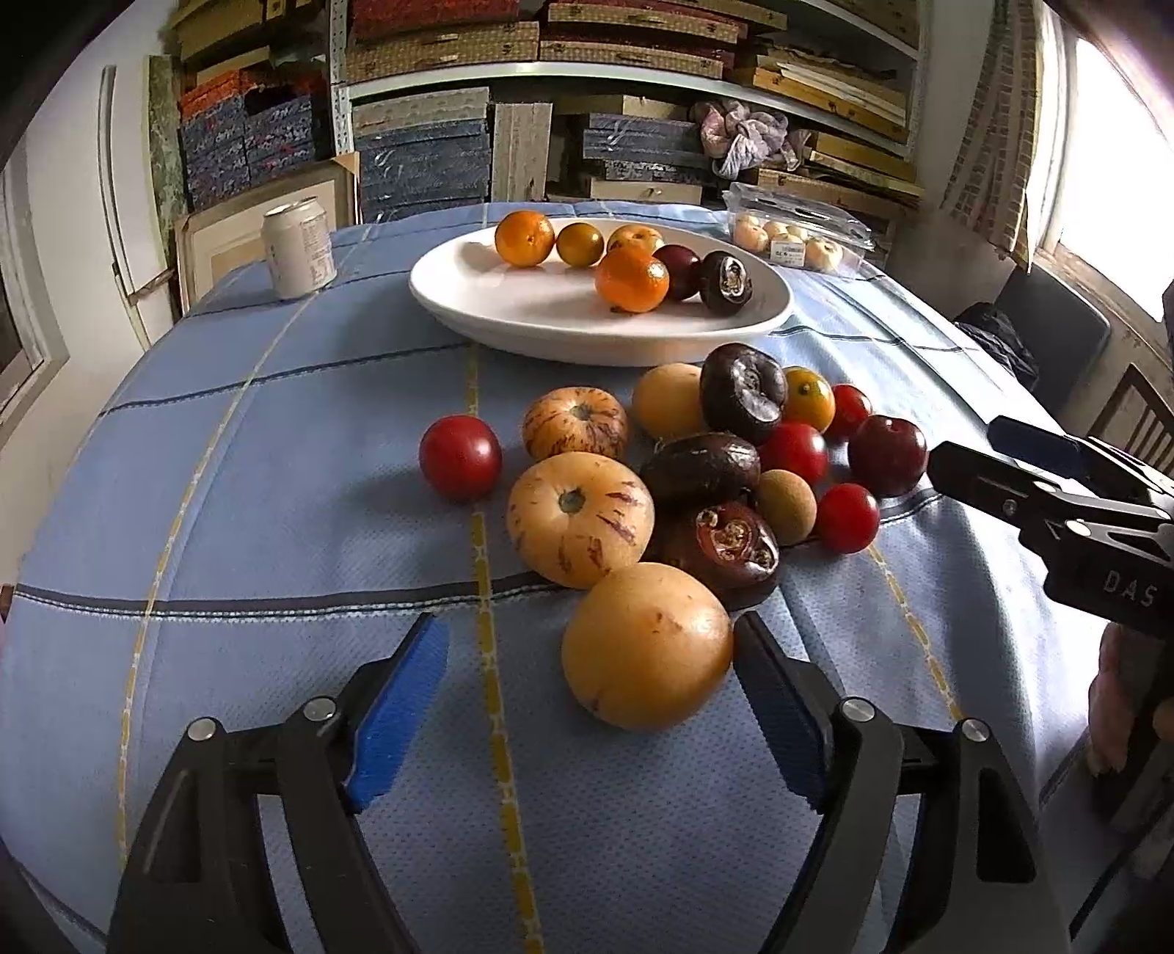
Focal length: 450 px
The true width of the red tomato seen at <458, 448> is 3.1 centimeters.
